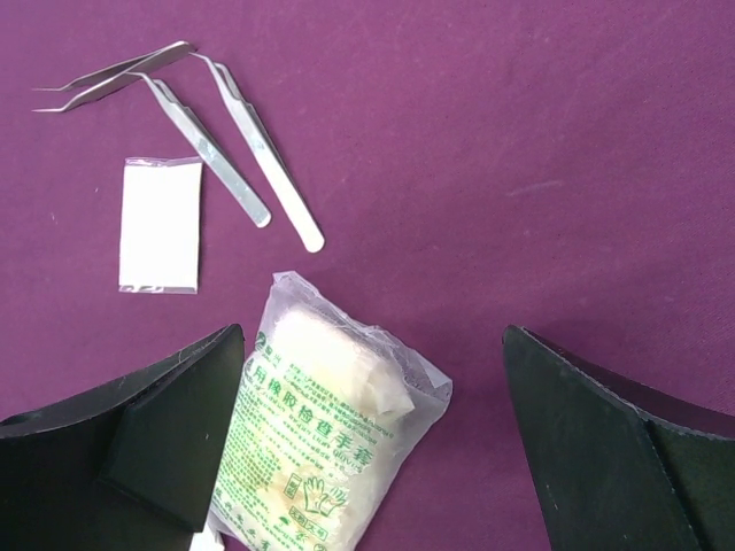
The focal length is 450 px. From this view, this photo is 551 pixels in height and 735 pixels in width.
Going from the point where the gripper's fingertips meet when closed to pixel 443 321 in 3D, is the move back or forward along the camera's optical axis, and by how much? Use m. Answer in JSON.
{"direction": "forward", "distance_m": 0.031}

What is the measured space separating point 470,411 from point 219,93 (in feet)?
0.64

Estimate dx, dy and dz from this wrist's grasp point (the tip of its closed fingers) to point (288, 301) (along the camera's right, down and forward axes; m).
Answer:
(-0.035, -0.010, 0.041)

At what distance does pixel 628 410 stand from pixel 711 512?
21 mm

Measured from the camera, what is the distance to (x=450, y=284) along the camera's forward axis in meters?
0.18

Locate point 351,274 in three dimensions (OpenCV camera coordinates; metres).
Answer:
(-0.011, -0.003, 0.198)

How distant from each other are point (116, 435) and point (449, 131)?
0.15 metres

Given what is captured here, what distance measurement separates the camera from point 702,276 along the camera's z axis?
14.5cm

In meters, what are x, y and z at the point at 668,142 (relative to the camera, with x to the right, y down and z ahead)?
(0.097, -0.047, 0.149)

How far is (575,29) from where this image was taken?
0.527 feet

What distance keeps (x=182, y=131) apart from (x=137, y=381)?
0.570 ft

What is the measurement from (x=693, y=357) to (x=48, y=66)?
0.38 meters

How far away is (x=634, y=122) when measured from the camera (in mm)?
153

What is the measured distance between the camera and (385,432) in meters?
0.17

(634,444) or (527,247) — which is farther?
(527,247)

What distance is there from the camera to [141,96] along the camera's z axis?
0.821 feet

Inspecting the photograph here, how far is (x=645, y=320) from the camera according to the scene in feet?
0.50

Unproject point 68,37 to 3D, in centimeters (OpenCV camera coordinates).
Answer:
(-19.1, -15.2, 27.6)

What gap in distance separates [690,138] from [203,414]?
17.1 centimetres

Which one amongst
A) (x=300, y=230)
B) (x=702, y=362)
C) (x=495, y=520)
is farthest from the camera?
(x=300, y=230)

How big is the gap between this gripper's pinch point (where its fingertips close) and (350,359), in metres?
0.03

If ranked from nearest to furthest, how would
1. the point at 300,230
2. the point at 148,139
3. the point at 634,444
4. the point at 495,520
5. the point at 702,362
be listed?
1. the point at 634,444
2. the point at 702,362
3. the point at 495,520
4. the point at 300,230
5. the point at 148,139

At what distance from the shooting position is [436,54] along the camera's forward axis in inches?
7.16

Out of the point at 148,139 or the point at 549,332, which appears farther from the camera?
the point at 148,139

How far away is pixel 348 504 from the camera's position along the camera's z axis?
17.2 centimetres

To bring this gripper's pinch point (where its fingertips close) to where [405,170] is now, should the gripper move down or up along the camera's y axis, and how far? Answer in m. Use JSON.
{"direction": "up", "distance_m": 0.064}

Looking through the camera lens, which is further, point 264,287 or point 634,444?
point 264,287
